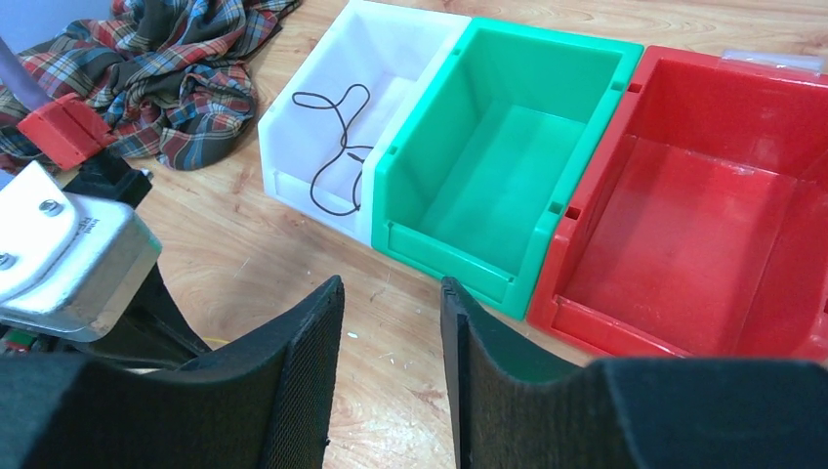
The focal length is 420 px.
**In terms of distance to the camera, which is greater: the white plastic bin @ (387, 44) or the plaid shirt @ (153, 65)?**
The plaid shirt

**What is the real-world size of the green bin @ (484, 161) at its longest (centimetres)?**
18.3 centimetres

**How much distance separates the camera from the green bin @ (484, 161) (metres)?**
0.345 metres

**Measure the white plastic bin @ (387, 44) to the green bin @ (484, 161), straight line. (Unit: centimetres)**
14.1 centimetres

